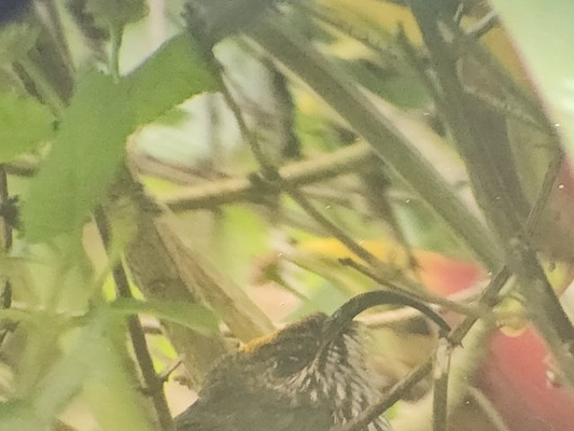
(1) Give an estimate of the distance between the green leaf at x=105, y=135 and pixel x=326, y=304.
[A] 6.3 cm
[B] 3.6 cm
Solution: A
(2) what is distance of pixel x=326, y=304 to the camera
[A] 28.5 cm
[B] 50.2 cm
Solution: A
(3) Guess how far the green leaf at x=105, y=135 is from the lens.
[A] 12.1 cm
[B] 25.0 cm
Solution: B
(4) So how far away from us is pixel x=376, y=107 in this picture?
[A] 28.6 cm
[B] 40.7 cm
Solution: A
